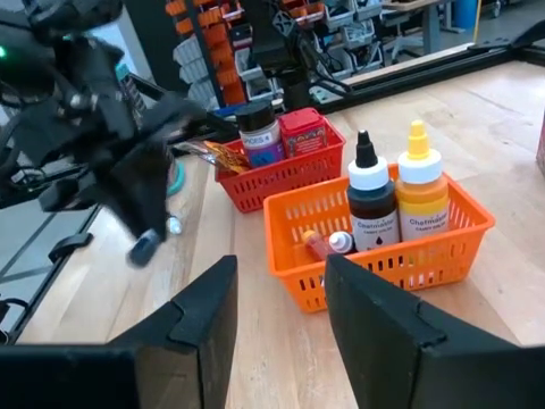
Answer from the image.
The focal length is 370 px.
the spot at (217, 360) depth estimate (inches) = 2.8
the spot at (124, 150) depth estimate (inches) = 11.8
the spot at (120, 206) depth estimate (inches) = 12.4
